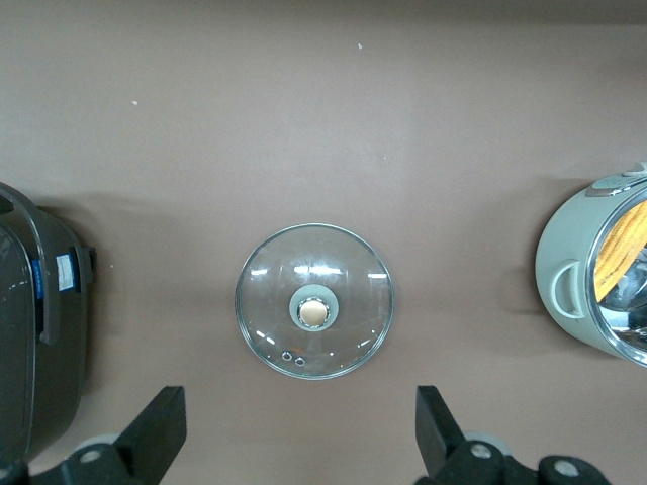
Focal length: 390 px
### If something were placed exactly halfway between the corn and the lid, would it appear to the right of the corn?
no

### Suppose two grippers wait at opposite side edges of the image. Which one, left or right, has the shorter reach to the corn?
right

